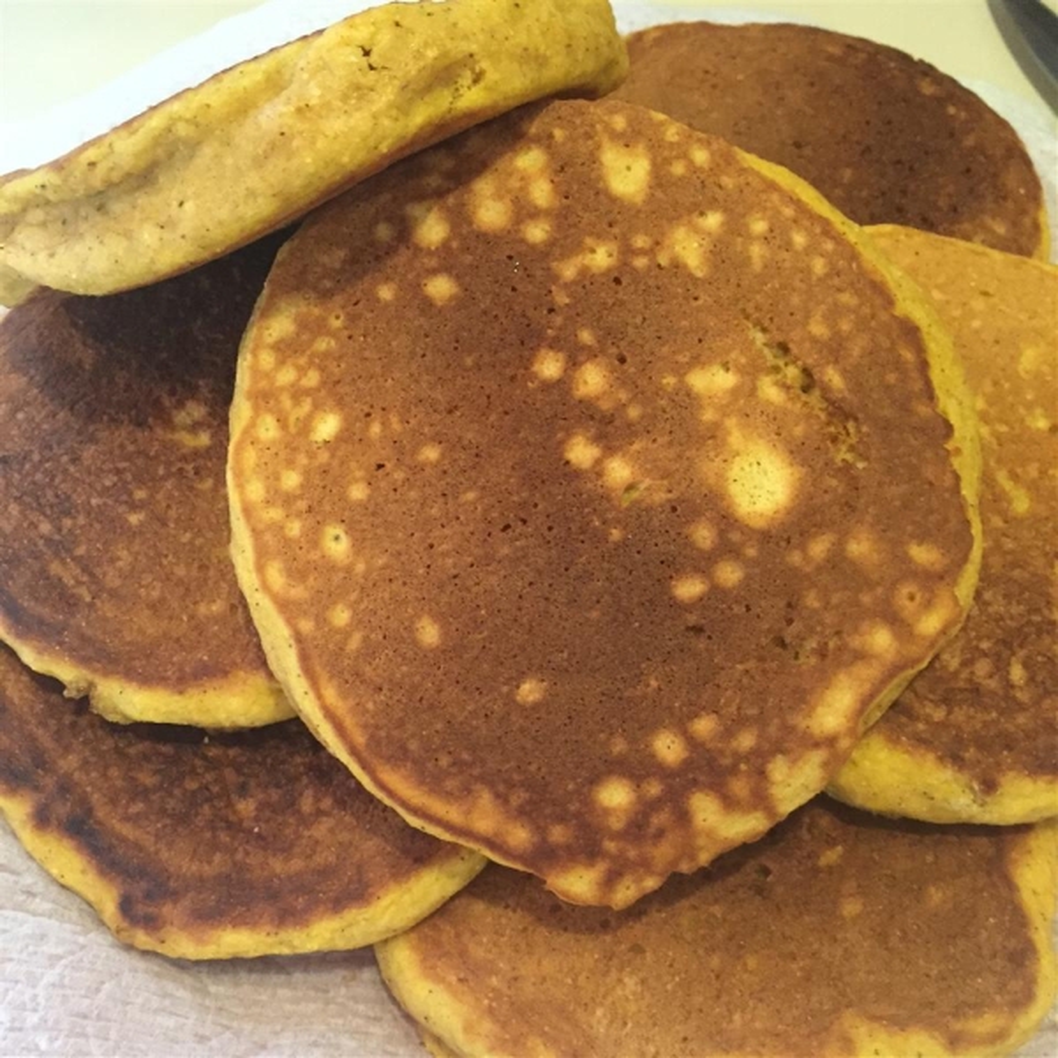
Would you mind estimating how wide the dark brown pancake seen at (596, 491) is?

11.0 cm

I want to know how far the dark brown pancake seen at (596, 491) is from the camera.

23.5 cm

